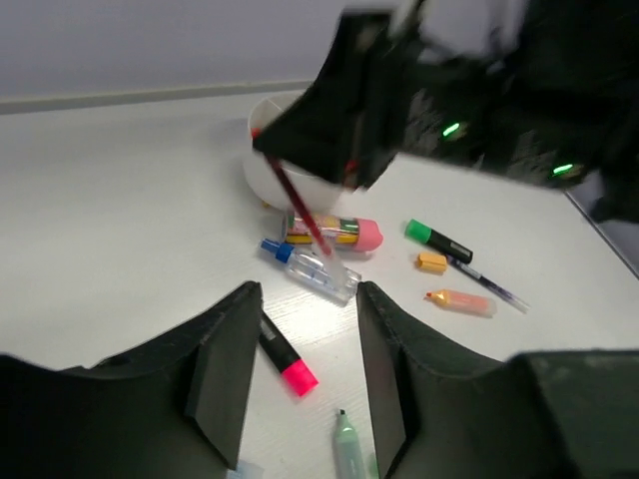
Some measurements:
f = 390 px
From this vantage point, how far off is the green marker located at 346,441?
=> Roughly 38.9 cm
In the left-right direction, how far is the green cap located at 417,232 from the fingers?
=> Right by 14.4 cm
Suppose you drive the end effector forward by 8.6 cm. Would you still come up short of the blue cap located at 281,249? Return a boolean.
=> True
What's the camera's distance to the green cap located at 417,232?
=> Roughly 56.0 cm
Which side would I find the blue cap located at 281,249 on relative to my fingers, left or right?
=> Left
